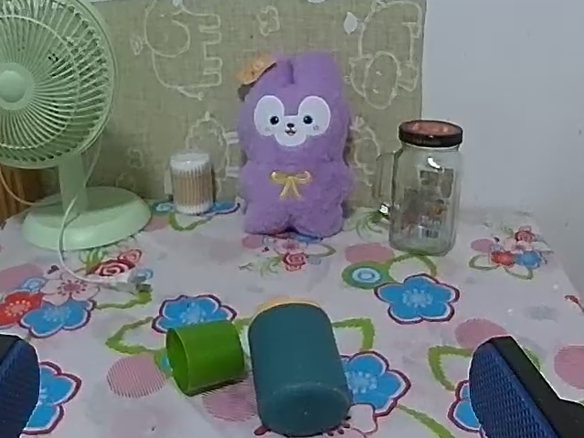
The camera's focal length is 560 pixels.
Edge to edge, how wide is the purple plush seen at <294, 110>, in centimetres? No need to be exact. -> 13
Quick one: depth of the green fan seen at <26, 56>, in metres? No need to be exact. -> 0.55
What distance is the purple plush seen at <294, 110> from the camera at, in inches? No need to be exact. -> 27
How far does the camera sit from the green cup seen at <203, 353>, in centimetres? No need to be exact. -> 41
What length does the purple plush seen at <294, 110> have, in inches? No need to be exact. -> 9
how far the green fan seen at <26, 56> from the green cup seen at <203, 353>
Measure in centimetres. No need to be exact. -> 36
